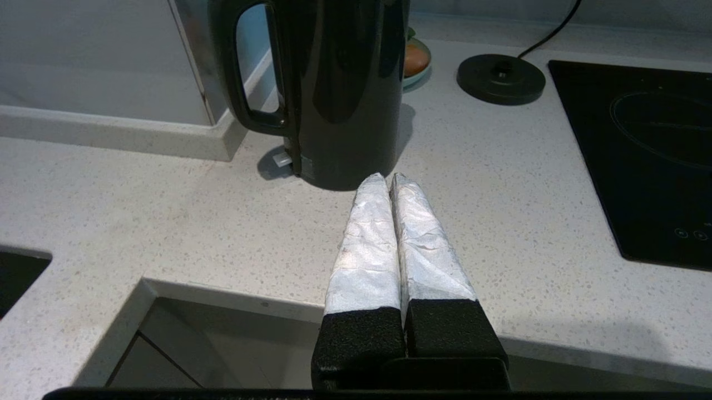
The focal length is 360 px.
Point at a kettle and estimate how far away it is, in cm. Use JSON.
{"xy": [337, 38], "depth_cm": 28.8}
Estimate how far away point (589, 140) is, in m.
0.486
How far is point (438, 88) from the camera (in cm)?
57.3
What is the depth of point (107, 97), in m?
0.443
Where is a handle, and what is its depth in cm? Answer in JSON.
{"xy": [268, 123], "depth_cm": 37.7}
